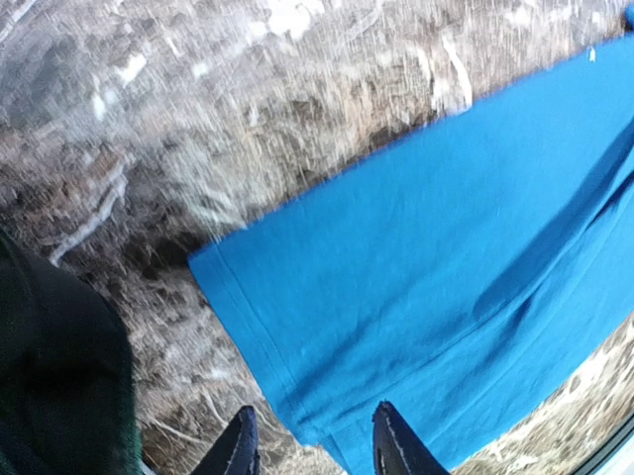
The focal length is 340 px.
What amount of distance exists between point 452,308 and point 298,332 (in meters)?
0.091

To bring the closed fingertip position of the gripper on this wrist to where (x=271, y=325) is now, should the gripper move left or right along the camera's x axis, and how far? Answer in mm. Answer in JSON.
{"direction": "left", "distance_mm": 21}

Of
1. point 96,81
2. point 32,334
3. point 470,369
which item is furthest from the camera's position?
point 470,369

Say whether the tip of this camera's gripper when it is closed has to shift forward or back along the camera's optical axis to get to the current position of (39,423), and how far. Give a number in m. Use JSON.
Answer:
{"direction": "back", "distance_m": 0.024}

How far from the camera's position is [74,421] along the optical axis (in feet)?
0.265

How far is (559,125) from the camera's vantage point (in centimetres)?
18.2

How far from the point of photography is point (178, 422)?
17.9 centimetres

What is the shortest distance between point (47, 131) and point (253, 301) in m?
0.163

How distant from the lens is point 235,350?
17.8 centimetres

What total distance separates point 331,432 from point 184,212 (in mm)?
147

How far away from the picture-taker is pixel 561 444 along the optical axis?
214mm

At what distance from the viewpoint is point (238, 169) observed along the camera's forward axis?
0.170 m

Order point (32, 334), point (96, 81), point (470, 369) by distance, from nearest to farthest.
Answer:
point (32, 334)
point (96, 81)
point (470, 369)

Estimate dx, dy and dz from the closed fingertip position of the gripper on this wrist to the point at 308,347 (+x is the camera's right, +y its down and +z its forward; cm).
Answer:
(-0.2, 0.5, 8.6)

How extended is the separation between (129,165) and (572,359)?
0.331m

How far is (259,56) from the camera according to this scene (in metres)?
0.165

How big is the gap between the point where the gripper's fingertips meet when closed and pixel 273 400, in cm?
8.8

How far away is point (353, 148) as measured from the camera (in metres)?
0.174

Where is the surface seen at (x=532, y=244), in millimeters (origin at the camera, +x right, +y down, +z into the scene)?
(144, 4, 185)

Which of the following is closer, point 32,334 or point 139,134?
point 32,334

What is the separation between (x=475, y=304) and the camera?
0.186 metres

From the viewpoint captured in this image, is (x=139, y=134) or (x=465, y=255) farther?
(x=465, y=255)

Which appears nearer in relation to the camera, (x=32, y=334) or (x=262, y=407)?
(x=32, y=334)

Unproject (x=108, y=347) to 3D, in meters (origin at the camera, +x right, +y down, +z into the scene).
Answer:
(-0.073, 0.040, 0.105)

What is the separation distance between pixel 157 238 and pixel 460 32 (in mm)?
220

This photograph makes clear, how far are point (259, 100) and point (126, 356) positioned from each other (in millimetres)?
137

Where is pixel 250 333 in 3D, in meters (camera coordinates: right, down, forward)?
(-0.030, 0.049, 0.168)
